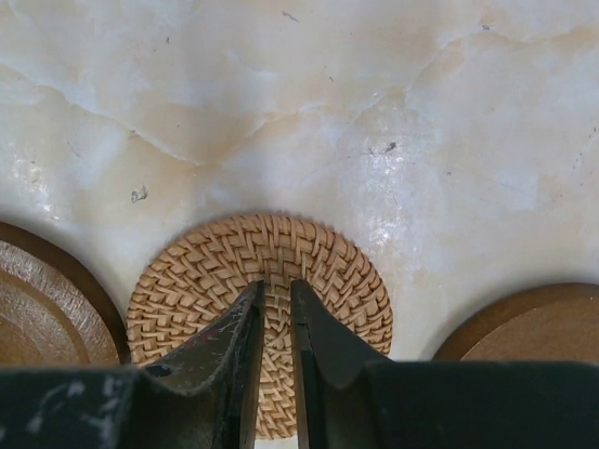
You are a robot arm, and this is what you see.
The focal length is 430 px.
the brown coaster @ (548, 324) depth estimate	16.0 centimeters
range to the dark coaster @ (5, 298)	13.9 centimeters
Euclidean the dark coaster @ (5, 298)–the brown coaster @ (548, 324)	19.4 centimeters
depth of pixel (80, 77)	12.8 centimeters
pixel (453, 339) depth (from camera)	16.8 centimeters
pixel (570, 206) / pixel (80, 77) distance	17.3 centimeters
pixel (453, 339) / pixel (219, 341) distance	11.4 centimeters
